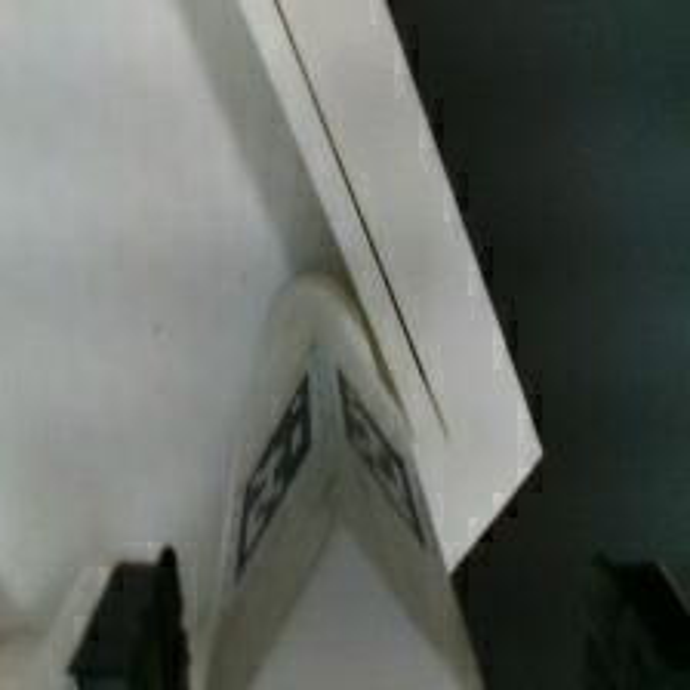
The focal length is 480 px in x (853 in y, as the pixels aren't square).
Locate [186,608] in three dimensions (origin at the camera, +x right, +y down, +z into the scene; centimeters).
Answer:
(-5.5, 5.1, 16.3)

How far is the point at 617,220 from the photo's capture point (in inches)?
6.38

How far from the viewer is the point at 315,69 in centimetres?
11.8

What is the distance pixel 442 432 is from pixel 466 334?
17 mm

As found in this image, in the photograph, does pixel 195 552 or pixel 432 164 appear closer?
pixel 432 164

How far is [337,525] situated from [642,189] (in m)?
0.14

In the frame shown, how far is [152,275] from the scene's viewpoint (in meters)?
0.14

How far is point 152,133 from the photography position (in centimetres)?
13.9

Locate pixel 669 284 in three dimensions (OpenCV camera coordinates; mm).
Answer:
(110, -11, 168)

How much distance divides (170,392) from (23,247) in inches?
1.83

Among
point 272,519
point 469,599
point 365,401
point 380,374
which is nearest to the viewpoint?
point 272,519

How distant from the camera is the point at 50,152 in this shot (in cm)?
13.6

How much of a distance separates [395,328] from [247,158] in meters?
0.05

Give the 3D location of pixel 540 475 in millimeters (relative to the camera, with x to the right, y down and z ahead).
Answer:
(68, 27, 175)

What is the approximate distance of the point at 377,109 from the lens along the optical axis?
12.1cm

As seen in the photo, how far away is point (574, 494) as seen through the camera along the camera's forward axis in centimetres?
17.8

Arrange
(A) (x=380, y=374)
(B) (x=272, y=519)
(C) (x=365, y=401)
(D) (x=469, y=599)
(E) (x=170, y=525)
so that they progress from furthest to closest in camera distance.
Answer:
(D) (x=469, y=599), (E) (x=170, y=525), (A) (x=380, y=374), (C) (x=365, y=401), (B) (x=272, y=519)

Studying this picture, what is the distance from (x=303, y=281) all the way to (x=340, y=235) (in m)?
0.02

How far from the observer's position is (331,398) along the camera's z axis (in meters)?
0.09

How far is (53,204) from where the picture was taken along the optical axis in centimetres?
13.9

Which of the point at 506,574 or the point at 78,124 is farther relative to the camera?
the point at 506,574

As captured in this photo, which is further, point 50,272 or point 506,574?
point 506,574

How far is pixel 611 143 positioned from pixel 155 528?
16.3 cm
